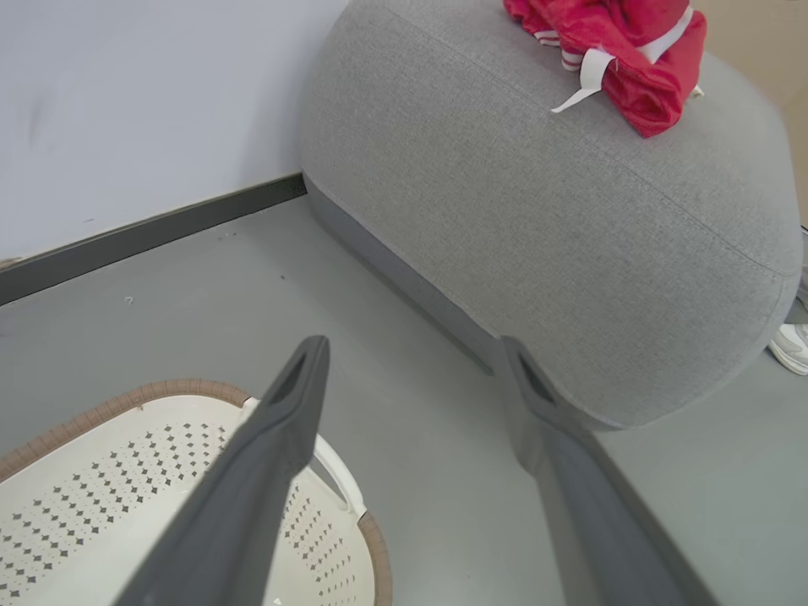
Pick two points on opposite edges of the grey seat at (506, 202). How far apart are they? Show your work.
Real size ≈ 53.6 cm
Edge pixels: (300, 152), (798, 274)
Size in pixels = √((798 - 300)² + (274 - 152)²) = 513 px
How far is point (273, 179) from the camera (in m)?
0.62
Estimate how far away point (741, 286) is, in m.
0.33
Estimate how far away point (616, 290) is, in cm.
36.8
